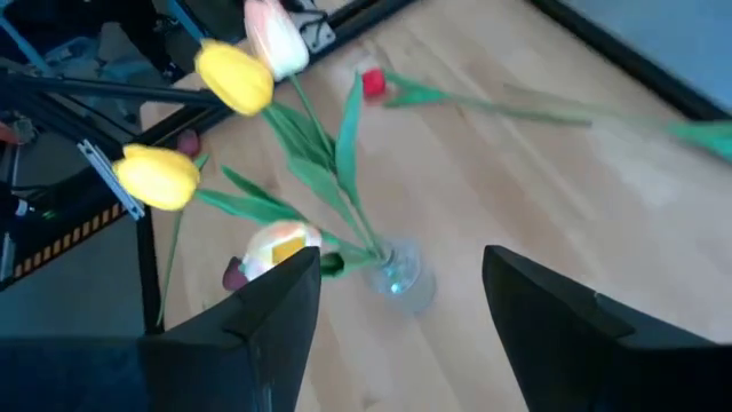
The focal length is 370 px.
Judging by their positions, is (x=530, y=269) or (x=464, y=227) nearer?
(x=530, y=269)

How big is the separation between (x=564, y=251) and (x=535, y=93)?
0.22 meters

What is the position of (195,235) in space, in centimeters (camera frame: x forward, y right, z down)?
(58.6, -26.9, 5.1)

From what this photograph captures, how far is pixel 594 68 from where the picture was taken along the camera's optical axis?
0.48 metres

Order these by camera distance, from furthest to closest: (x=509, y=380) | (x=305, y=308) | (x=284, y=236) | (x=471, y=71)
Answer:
(x=471, y=71), (x=509, y=380), (x=284, y=236), (x=305, y=308)

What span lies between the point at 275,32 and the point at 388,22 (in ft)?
1.66

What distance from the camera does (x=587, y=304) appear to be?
6.9 cm

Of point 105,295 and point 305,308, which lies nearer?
point 305,308

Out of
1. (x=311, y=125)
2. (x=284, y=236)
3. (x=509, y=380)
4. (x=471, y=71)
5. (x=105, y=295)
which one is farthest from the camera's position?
(x=105, y=295)

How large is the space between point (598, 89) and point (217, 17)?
213.7 centimetres

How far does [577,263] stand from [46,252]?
2.66m

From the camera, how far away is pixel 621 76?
1.527 feet

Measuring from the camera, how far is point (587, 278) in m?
0.38

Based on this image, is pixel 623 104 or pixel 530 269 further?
pixel 623 104

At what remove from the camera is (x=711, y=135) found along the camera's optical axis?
0.40 meters

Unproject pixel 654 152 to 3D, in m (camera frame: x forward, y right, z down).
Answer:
(0.412, 0.327, -0.056)

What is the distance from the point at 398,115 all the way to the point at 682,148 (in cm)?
34.4

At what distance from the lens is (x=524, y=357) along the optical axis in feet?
0.28

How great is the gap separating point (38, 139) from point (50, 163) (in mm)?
354

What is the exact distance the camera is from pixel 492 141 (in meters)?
0.49

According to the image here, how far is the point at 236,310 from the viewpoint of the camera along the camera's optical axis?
0.07 m

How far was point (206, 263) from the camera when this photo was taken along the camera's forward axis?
1.816 feet

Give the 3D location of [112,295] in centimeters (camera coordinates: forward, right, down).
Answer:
(178.0, -122.0, 45.1)
